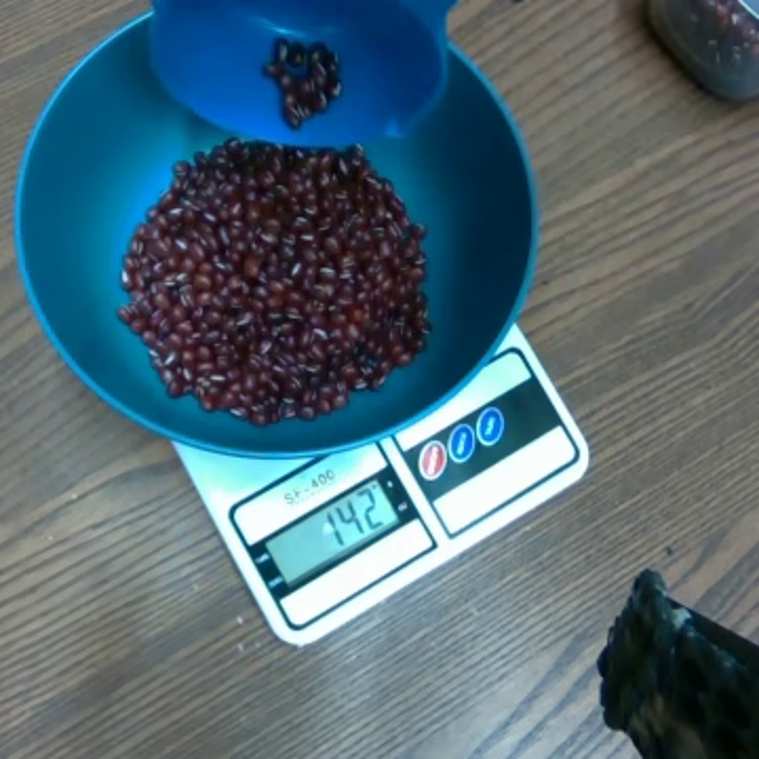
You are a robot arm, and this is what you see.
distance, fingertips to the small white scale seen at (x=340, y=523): 0.185 metres
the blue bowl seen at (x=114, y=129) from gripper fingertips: 0.216 metres
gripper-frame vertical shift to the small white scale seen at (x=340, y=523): down by 0.102 metres
